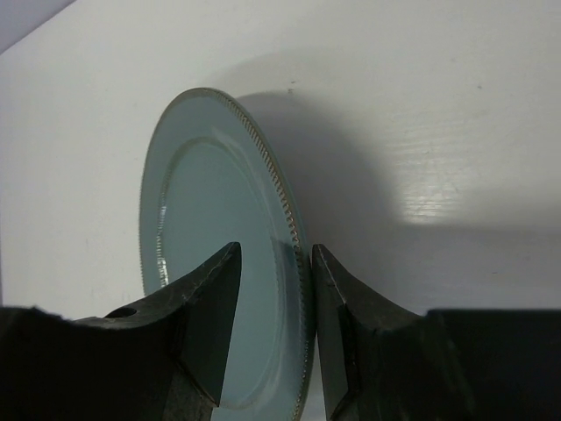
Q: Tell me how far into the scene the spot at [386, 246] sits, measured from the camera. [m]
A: The camera is 0.177 meters from the spot at [386, 246].
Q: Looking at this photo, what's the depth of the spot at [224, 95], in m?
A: 0.175 meters from the camera.
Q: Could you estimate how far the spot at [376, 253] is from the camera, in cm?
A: Somewhere near 18.1 centimeters.
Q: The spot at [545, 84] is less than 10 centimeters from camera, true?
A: No.
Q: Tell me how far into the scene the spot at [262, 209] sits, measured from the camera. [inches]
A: 7.5 inches.
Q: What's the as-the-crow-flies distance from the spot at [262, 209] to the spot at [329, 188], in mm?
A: 39 millimeters
